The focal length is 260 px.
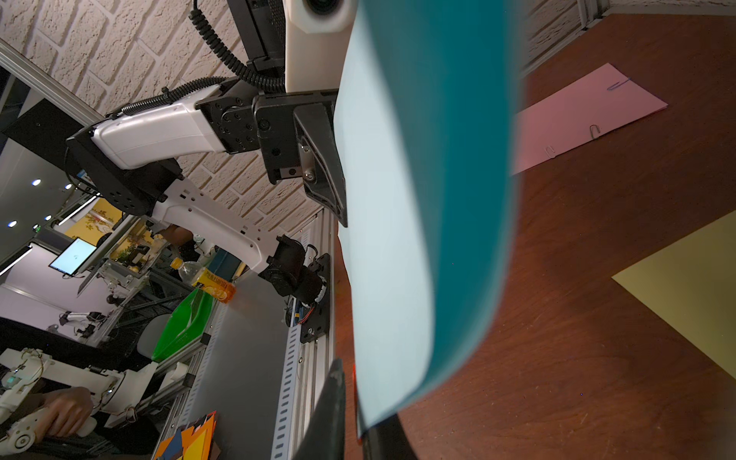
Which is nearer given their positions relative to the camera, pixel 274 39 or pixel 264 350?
pixel 274 39

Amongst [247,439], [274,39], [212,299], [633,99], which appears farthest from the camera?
[212,299]

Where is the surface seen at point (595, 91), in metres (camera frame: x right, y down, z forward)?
(0.377, -0.196, 0.404)

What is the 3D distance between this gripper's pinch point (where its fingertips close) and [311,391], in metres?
0.394

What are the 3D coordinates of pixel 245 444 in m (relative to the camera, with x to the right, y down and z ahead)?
(-0.193, 0.360, 0.455)

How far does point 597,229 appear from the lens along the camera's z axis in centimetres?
29.6

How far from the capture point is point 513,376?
10.62 inches

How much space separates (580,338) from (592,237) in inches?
4.39

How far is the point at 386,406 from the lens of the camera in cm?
6.9

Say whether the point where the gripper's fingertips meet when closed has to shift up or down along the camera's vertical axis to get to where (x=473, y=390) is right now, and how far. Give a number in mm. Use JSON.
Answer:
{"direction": "down", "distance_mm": 119}

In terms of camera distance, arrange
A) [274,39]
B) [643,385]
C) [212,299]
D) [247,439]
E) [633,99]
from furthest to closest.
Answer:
[212,299] → [247,439] → [633,99] → [643,385] → [274,39]

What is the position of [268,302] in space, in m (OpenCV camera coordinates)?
(-0.229, 0.190, 0.688)

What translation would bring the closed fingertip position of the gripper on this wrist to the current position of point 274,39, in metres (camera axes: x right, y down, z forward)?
(-0.053, -0.164, 0.074)

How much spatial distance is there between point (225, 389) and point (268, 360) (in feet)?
0.480

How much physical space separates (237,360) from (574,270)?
26.76 inches

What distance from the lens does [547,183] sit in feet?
1.214

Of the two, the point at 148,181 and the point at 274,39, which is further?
the point at 148,181

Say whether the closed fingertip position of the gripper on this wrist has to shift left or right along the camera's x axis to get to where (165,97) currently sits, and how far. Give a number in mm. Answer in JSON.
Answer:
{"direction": "left", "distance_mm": 209}

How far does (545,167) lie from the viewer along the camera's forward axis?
0.387 m

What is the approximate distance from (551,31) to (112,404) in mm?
1433

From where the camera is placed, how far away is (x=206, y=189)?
2.473ft

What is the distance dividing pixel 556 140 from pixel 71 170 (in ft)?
2.285

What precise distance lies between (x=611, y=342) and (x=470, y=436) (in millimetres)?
158

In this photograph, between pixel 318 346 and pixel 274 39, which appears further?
pixel 318 346

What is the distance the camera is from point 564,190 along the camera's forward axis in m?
0.347

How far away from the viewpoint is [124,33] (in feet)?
1.761

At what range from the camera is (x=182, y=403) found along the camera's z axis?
2.186 feet
